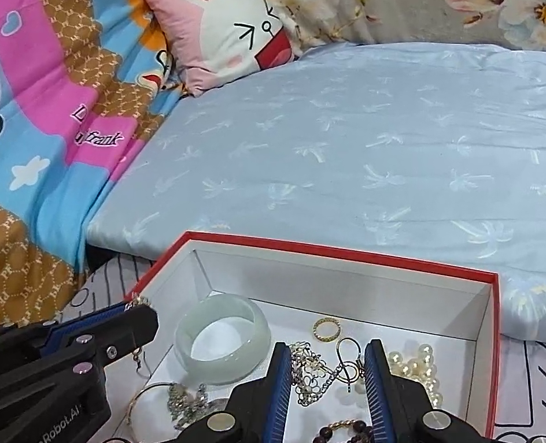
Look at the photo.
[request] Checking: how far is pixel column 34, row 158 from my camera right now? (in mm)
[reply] Depth: 429 mm.
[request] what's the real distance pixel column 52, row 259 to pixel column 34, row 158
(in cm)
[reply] approx 16.0 cm
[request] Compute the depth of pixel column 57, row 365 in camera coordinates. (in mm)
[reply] Its depth is about 91 mm.
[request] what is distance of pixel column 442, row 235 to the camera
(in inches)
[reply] That's 10.0 in.
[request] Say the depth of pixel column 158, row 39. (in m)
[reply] 0.743 m.
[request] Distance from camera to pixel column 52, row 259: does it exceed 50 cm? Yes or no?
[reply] No
